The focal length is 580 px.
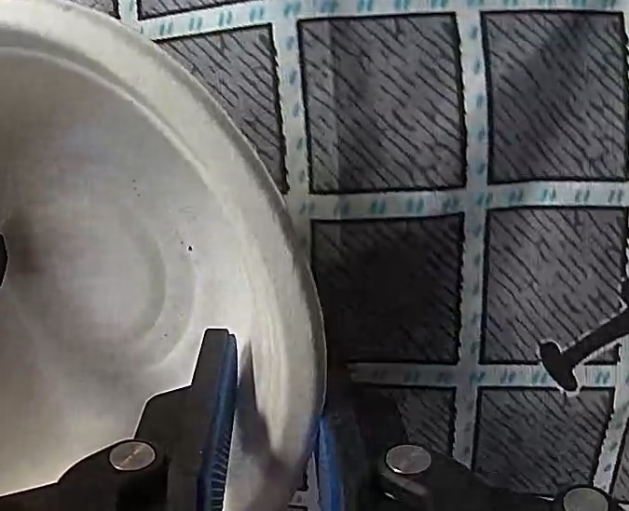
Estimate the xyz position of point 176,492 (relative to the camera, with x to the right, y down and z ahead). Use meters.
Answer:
(-0.017, 0.031, 0.069)

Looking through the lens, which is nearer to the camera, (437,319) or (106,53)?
(106,53)

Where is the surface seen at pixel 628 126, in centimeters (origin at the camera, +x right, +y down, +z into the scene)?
(8.8, -3.4, 14.0)

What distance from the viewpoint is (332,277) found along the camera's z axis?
6.63 inches

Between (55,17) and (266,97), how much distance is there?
78mm

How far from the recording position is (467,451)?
0.179 metres

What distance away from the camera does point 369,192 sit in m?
0.158

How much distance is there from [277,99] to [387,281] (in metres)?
0.060

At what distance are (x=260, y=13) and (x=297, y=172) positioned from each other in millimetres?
46

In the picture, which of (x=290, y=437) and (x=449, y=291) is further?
(x=449, y=291)

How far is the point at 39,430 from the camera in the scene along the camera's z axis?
0.485ft

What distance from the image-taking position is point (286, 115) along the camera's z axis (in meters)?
0.155

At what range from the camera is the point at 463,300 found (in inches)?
6.44

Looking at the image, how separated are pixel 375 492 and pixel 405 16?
0.117 meters

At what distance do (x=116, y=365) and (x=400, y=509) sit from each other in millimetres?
107

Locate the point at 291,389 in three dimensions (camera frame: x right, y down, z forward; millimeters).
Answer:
(-4, 23, 97)

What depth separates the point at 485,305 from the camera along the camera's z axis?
16.3cm

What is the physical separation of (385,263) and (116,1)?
0.112 meters

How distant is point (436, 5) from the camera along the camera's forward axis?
13.9 centimetres

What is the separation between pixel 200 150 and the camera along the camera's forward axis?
8.6 centimetres

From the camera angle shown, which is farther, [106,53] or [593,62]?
[593,62]
